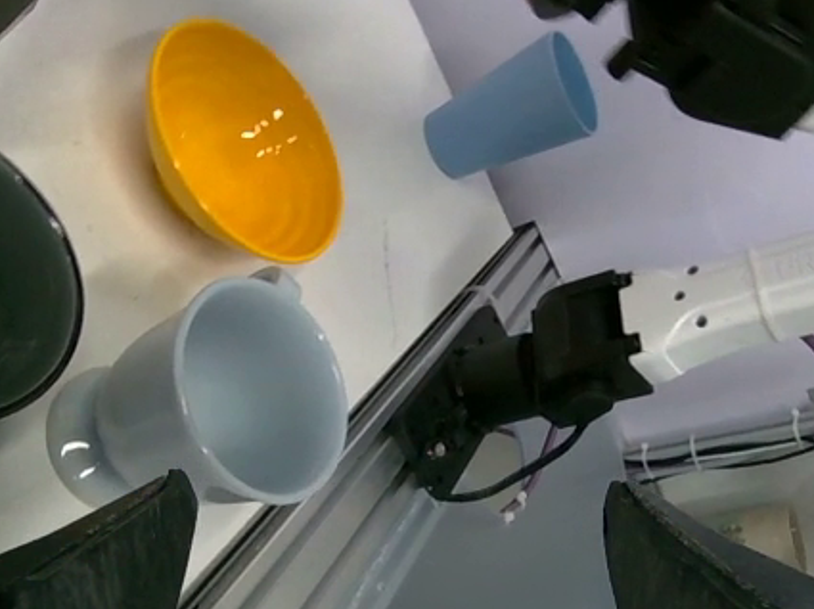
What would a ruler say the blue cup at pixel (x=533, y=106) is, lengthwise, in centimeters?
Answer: 14.3 cm.
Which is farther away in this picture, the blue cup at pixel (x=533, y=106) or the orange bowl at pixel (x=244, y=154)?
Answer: The blue cup.
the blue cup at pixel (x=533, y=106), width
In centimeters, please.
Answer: 7.1 cm.
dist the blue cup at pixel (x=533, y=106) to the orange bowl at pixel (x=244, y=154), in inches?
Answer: 10.3 in.
